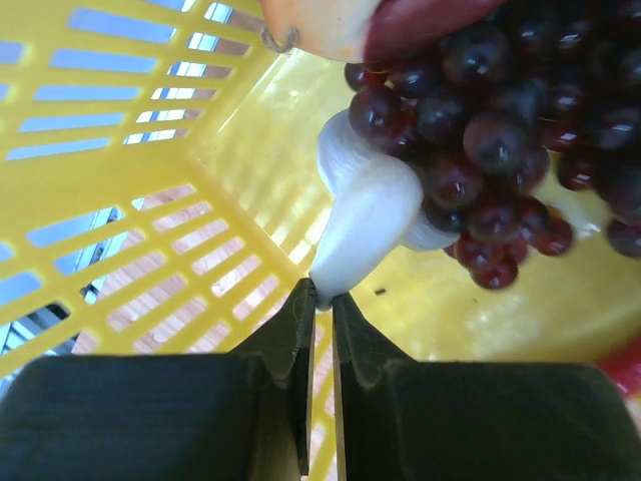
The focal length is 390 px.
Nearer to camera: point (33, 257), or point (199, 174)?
point (33, 257)

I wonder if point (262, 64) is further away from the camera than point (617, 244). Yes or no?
yes

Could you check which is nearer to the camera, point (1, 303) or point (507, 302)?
point (1, 303)

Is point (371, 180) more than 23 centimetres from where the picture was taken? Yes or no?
no

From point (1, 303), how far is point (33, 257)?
2.0 centimetres

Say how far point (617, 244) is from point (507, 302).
7.2 centimetres

